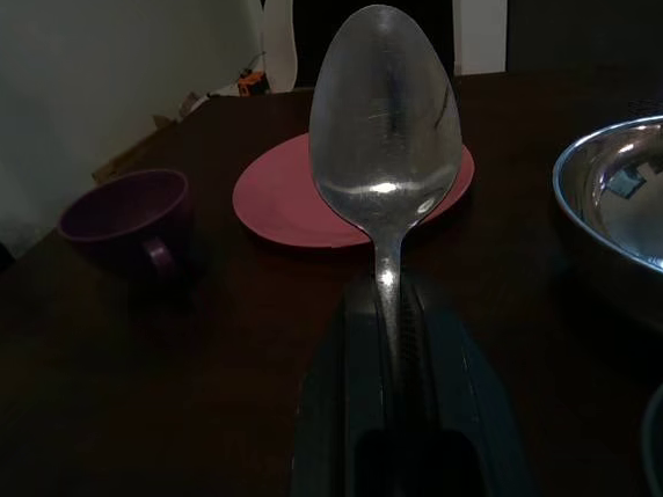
<question>The spoon is how far from the camera? Give it in millimeters. Tell me briefly.</question>
<answer>Approximately 132mm.</answer>
<question>The cup at (121, 240) is how far from the camera? Give it in millimeters. Tell me briefly.</question>
<answer>Approximately 298mm.</answer>
<question>check: width of the cup at (121, 240) < 70mm? True or false?</question>
<answer>false</answer>
<question>In the actual world, the spoon at (386, 144) is how far from the cup at (121, 240)? Give it in millimeters. Tell me briefly.</question>
<answer>About 227mm.</answer>
